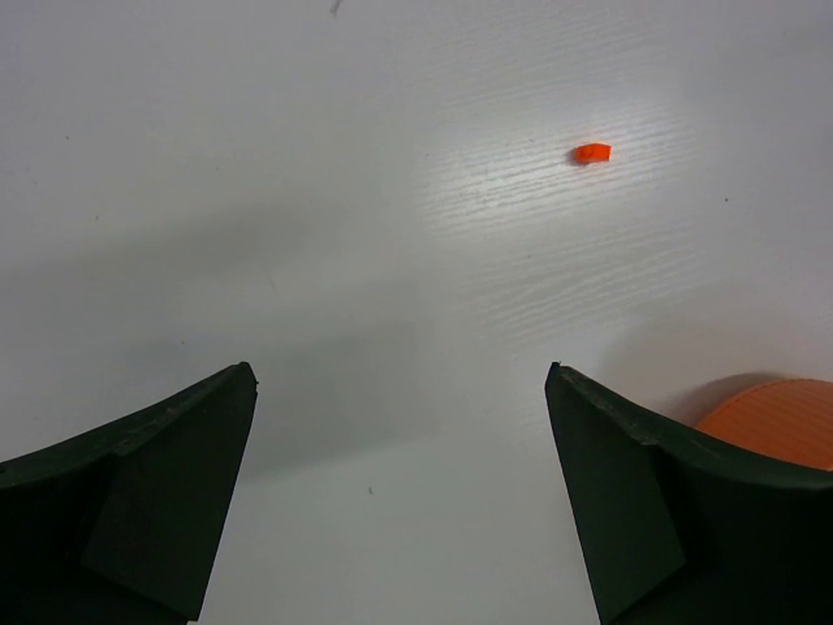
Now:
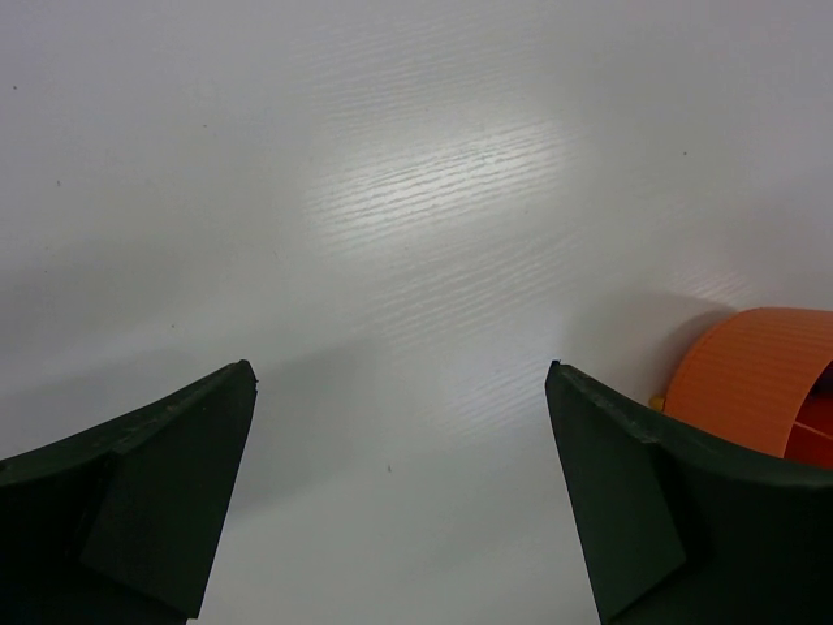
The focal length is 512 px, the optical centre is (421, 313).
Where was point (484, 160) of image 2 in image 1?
[485, 204]
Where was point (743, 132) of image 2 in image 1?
[809, 175]
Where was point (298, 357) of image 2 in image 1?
[289, 380]
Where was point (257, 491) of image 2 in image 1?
[247, 493]
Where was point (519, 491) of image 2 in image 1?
[502, 531]
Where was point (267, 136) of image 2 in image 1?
[270, 178]
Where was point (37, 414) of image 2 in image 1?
[74, 406]
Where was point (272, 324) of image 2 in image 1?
[267, 349]
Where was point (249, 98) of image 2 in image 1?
[255, 144]
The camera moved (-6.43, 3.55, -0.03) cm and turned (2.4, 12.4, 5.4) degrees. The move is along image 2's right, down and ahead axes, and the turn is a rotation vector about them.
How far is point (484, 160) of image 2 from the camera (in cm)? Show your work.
Match in image 1: (485, 204)
Lens distortion: small
Corrected for the turn = (485, 204) rotated by (-2.4, -12.4, -5.4) degrees = (364, 226)
Shift in x = 364 - 484 = -120 px
Pixels from centre = 364 - 421 = -57 px
Depth = (focal length · move right - pixels from centre · move ahead) / shift = (512 · (-6.43) - (-57) · (-0.03)) / (-120) = (-3292.16 - 1.71) / (-120) = -3293.87 / (-120) = 27.4 cm
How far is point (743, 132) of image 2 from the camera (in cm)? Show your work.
Match in image 1: (809, 175)
Lens distortion: small
Corrected for the turn = (809, 175) rotated by (-2.4, -12.4, -5.4) degrees = (643, 186)
Shift in x = 643 - 743 = -100 px
Pixels from centre = 643 - 421 = 222 px
Depth = (focal length · move right - pixels from centre · move ahead) / shift = (512 · (-6.43) - 222 · (-0.03)) / (-100) = (-3292.16 - (-6.66)) / (-100) = -3285.5 / (-100) = 32.9 cm
